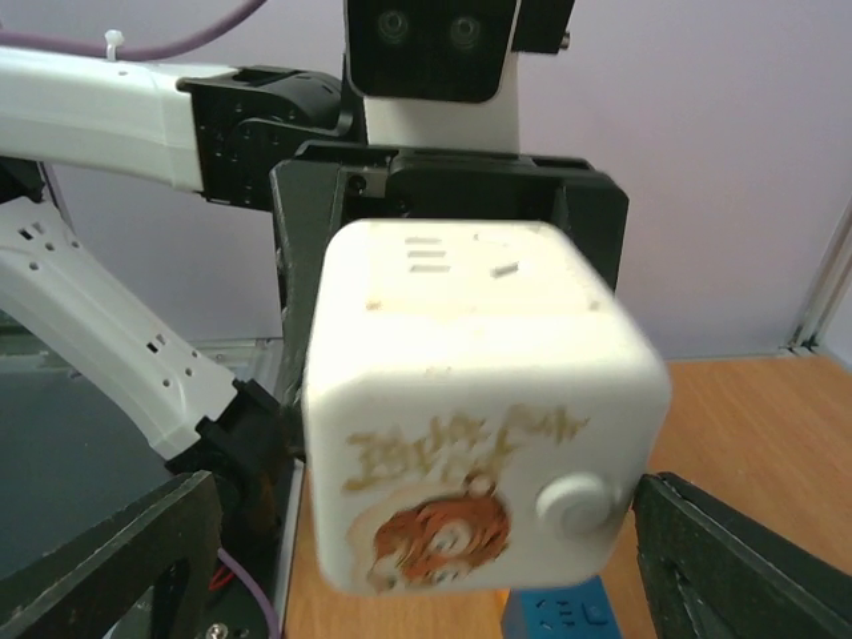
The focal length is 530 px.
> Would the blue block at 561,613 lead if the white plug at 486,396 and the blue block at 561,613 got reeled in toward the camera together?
no
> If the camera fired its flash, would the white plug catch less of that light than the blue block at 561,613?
no
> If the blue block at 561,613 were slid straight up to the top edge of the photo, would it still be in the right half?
yes
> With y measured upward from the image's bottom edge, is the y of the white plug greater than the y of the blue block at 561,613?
yes
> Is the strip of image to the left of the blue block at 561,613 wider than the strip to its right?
yes
